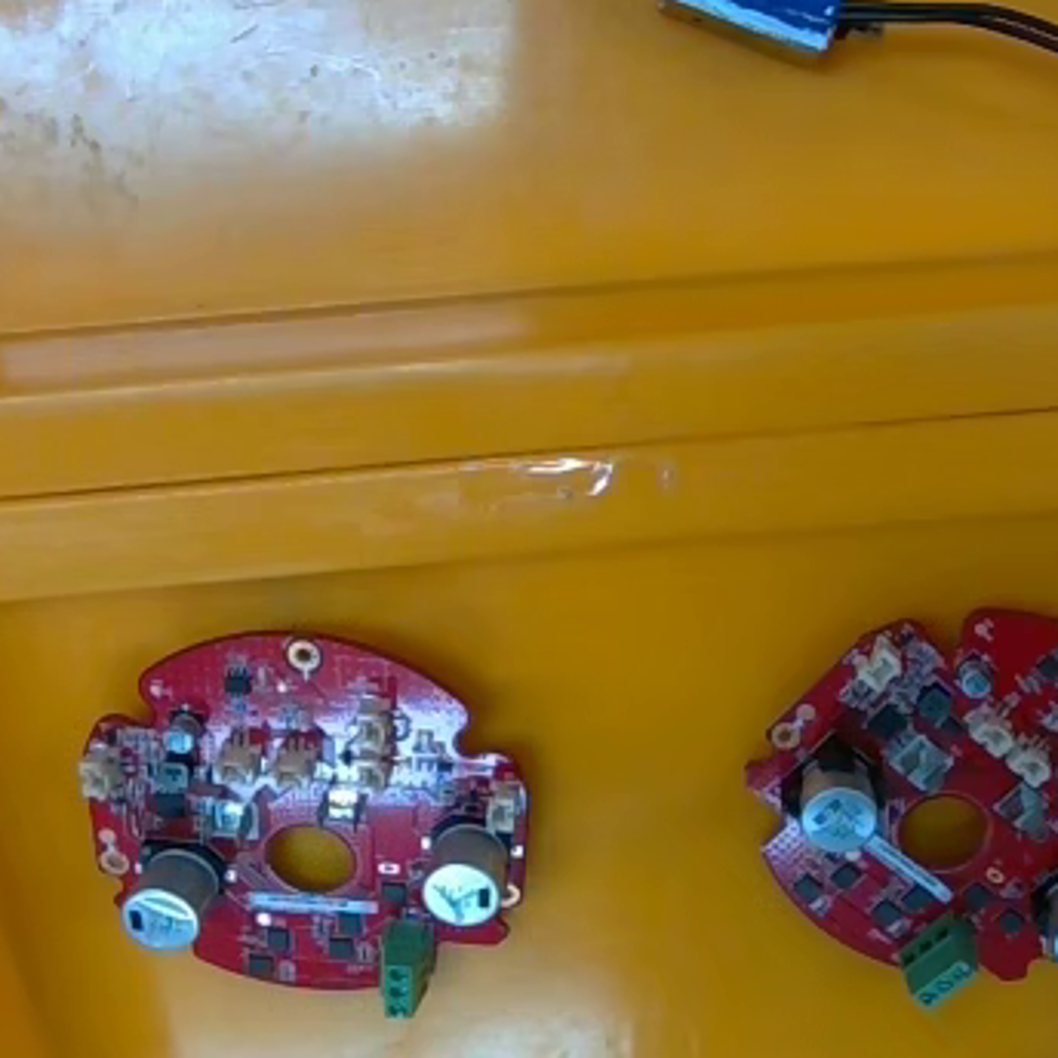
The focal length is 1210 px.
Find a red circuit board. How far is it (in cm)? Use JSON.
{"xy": [1013, 721], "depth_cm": 25.0}
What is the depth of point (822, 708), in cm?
25.2
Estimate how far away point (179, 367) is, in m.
0.180
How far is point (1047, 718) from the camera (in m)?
0.250
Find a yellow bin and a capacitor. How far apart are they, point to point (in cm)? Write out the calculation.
Yellow bin: pixel (296, 195), depth ≈ 22.2 cm
Capacitor: pixel (173, 896), depth ≈ 24.4 cm
Difference across the image ≈ 13.7 cm
Depth difference = 24.4 - 22.2 = 2.2 cm
Total distance = √(difference across the image² + depth difference²) = √(13.7² + 2.2²) = 13.9 cm
